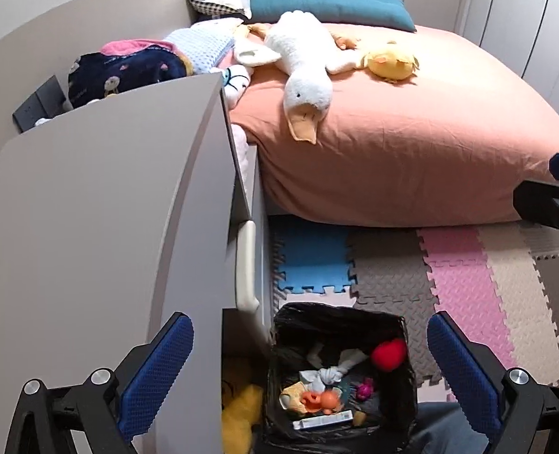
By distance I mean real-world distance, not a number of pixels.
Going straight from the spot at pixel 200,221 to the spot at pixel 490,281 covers 1.094 metres.
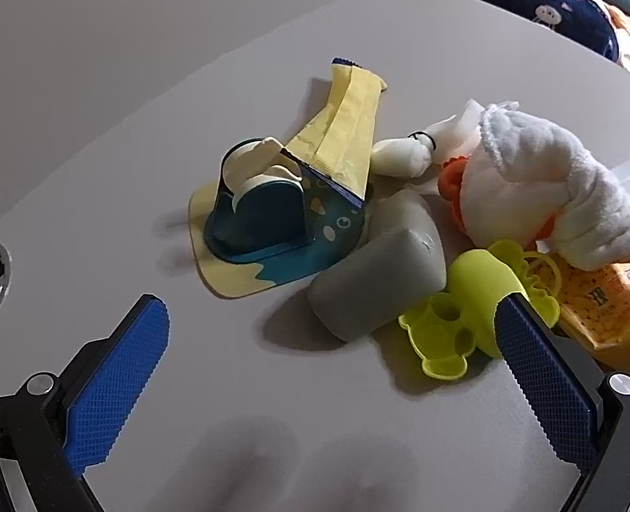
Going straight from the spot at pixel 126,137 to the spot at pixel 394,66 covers 0.224 metres.
